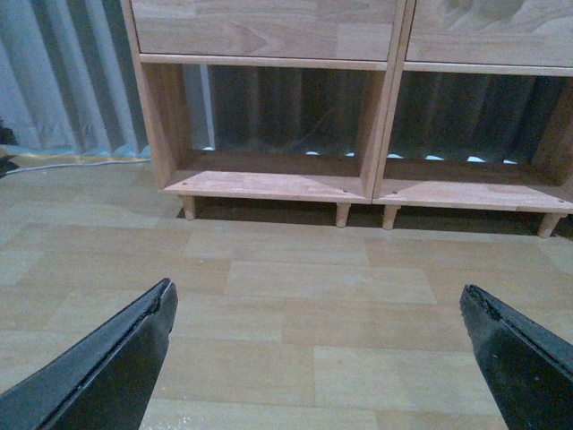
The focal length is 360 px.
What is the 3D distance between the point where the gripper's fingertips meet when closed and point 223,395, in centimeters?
60.4

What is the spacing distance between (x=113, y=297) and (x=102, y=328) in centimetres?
81.8

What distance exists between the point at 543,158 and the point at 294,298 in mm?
950

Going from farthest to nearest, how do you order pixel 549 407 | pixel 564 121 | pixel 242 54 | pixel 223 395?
1. pixel 564 121
2. pixel 242 54
3. pixel 223 395
4. pixel 549 407

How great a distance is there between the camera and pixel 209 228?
103.1cm

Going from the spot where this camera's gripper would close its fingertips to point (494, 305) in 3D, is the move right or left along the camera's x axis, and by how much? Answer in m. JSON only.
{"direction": "right", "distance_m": 0.043}

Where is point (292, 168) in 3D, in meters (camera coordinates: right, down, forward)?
(0.020, -0.166, 1.157)

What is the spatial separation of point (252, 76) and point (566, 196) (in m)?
1.027

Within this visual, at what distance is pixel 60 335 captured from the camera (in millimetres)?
711

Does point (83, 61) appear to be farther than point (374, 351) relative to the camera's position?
Yes

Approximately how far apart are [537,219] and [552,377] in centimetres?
127.5

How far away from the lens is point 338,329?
0.746 meters

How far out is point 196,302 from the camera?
797 millimetres

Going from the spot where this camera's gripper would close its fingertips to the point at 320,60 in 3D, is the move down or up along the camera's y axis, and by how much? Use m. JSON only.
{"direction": "up", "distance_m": 0.380}

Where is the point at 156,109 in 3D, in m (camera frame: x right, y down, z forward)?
(-0.346, -0.294, 0.948)

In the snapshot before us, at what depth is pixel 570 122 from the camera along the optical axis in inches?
40.21

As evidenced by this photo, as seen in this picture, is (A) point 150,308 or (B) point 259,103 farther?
(B) point 259,103

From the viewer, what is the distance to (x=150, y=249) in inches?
37.22

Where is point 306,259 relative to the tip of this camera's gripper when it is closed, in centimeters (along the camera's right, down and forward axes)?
(4.4, 8.0, 82.9)

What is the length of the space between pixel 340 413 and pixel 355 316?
0.220m

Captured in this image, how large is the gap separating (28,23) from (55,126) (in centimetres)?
35.2

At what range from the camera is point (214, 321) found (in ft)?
2.480

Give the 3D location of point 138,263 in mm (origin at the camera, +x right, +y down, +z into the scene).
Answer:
(-372, 110, 897)

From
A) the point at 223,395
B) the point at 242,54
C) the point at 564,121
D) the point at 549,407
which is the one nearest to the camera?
the point at 549,407

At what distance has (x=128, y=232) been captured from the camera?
100.7 cm

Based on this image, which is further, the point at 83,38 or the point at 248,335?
the point at 83,38

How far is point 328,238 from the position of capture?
100.7cm
